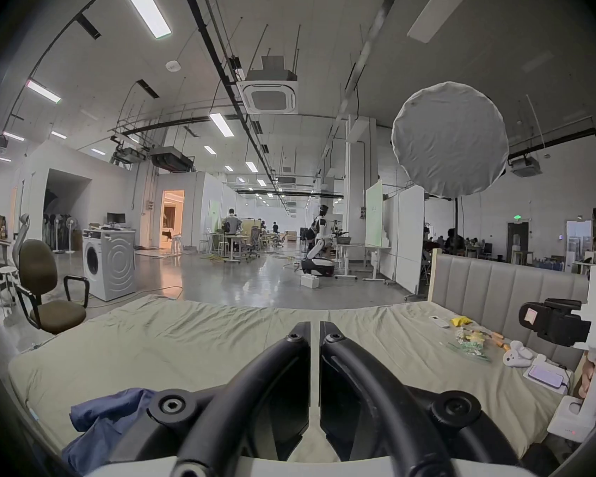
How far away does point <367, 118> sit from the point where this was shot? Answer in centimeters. about 592.0 cm
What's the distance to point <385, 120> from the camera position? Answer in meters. about 5.848 m
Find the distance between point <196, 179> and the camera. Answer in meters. about 6.749 m
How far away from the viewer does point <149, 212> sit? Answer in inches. about 245.5 in
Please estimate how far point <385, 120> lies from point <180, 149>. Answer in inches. about 302.3 in
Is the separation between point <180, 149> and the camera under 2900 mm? no
